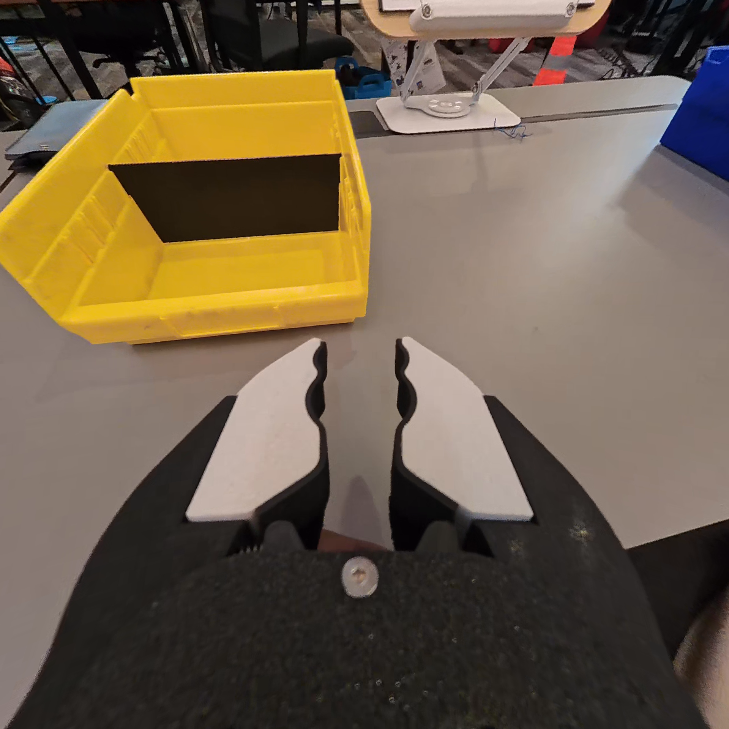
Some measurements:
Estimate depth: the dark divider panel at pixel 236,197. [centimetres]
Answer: roughly 29.1 cm
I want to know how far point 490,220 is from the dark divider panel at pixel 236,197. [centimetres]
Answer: roughly 27.5 cm
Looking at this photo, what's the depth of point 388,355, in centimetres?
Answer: roughly 24.5 cm
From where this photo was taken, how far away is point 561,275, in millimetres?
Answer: roughly 299 mm
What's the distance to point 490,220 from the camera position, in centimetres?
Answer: roughly 35.4 cm
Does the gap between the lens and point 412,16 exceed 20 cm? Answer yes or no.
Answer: yes
